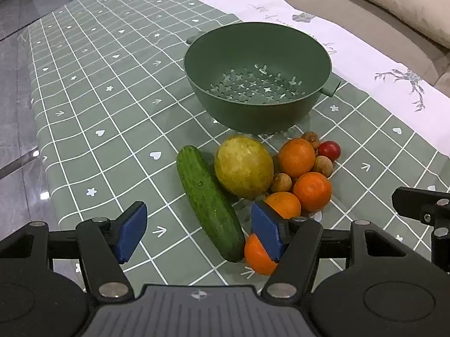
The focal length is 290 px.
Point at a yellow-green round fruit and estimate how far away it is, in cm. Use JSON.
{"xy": [242, 162], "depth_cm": 28.4}
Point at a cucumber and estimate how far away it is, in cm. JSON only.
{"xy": [212, 209], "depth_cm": 28.1}
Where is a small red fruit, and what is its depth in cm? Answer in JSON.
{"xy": [330, 148], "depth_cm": 32.2}
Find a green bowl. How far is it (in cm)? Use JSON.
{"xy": [257, 76], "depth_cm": 45.7}
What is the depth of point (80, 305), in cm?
5.2
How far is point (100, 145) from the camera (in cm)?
40.1
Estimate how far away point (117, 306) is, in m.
0.054
